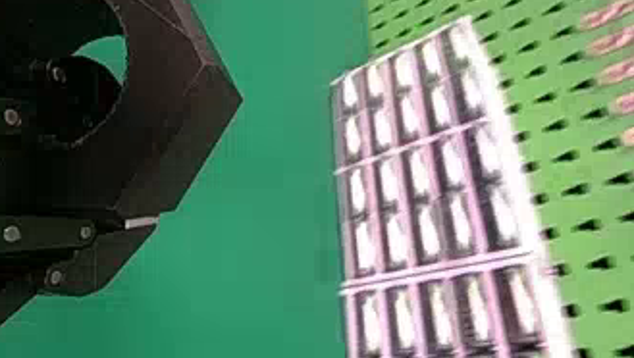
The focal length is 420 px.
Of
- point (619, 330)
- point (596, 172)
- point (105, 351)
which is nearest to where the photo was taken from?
point (105, 351)

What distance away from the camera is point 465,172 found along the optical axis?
0.481 m

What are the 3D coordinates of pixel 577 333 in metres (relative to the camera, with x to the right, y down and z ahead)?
(0.311, 0.186, 0.488)

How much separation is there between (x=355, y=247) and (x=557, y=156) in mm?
311

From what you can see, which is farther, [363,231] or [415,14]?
[415,14]

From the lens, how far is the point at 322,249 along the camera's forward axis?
0.515m

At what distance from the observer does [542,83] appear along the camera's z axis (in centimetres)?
61.6

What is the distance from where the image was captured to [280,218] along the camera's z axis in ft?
1.523

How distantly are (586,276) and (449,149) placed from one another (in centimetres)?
23.1

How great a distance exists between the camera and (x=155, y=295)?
31.5 centimetres

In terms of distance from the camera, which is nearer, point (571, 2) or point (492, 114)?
point (492, 114)

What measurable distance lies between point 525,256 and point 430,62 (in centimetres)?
28.4

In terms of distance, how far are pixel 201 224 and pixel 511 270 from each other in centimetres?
30.7

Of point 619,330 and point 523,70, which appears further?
point 523,70

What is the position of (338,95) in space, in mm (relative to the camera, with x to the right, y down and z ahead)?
(33, -130, 644)

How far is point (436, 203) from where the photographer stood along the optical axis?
49.0cm

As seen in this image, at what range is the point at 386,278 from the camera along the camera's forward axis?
1.629ft

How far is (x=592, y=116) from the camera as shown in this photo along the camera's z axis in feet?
1.850

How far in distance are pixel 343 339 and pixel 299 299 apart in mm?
91

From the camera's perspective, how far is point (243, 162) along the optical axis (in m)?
0.441

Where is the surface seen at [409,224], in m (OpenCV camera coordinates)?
(0.112, 0.055, 0.504)

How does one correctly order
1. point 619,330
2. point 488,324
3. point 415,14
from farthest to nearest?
1. point 415,14
2. point 619,330
3. point 488,324

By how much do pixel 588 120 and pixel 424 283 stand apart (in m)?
0.334
